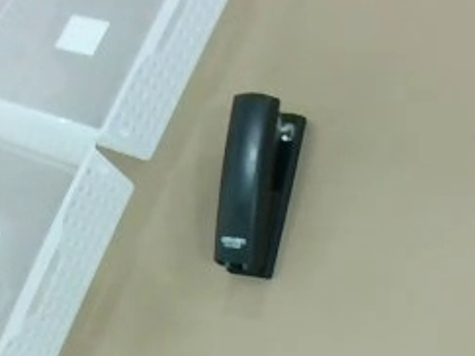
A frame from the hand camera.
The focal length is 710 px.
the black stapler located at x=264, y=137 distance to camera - 0.448 m
